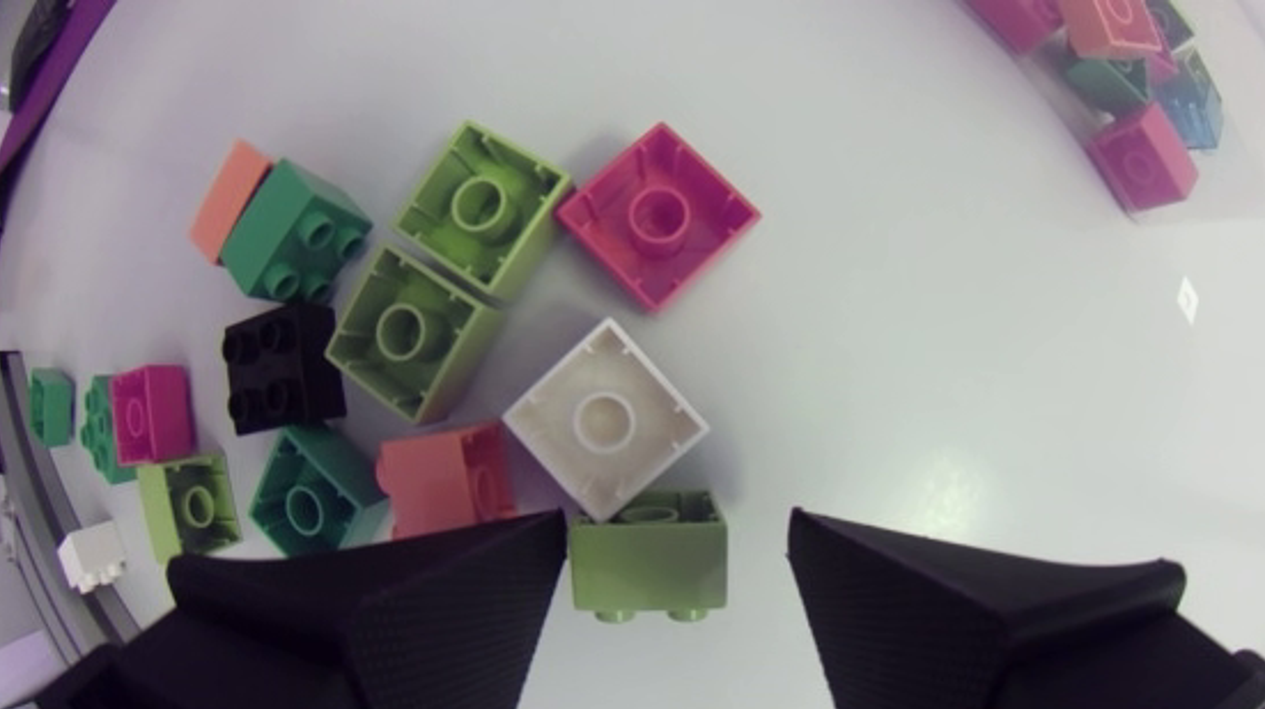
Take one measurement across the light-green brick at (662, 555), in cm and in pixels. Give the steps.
Physical size ~ 3.2 cm
Edges: (570, 555), (726, 555)
Apparent size = 726 - 570 = 156 px
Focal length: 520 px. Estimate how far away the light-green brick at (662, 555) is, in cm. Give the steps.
Depth = focal length * physical size / apparent size = 520 * 3.2 / 156 = 10.7 cm
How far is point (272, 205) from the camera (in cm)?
9.3
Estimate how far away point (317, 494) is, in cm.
10.6
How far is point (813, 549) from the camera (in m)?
0.10
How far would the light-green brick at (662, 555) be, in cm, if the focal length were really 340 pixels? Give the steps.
Depth = focal length * physical size / apparent size = 340 * 3.2 / 156 = 7.0 cm
